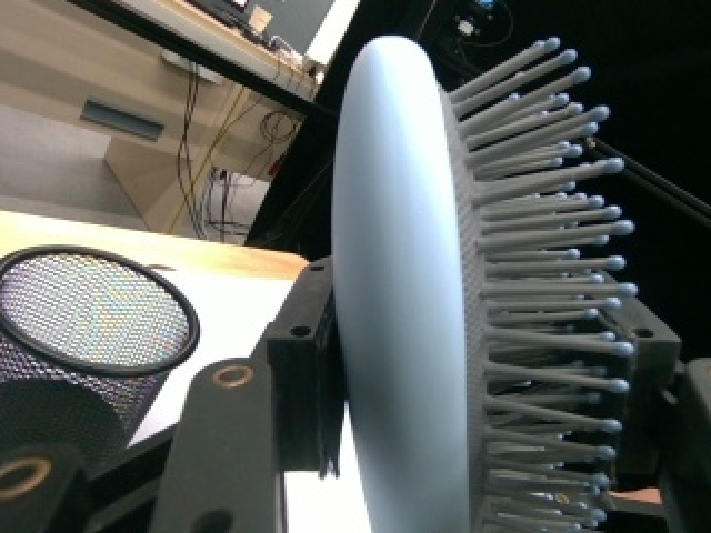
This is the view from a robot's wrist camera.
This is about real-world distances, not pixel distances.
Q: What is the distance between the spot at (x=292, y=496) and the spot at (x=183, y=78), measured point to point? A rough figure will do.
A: 137 cm
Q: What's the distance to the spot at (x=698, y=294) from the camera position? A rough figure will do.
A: 96 cm
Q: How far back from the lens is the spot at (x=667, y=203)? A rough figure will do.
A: 99 cm
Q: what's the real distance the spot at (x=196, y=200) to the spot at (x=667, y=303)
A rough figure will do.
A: 146 cm
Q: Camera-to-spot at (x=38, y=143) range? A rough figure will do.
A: 184 cm
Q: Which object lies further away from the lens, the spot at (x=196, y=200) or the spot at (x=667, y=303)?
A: the spot at (x=196, y=200)
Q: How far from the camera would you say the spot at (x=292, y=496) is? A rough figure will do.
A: 32 cm
